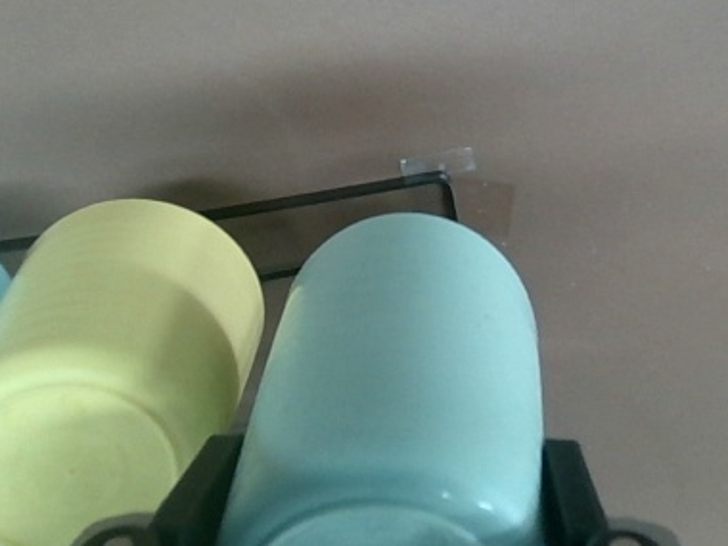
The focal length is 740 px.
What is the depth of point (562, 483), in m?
0.13
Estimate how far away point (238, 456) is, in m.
0.15
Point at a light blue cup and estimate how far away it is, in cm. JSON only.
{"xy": [380, 537], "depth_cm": 11.8}
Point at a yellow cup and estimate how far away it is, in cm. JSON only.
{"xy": [112, 359], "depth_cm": 16.9}
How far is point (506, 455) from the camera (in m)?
0.13
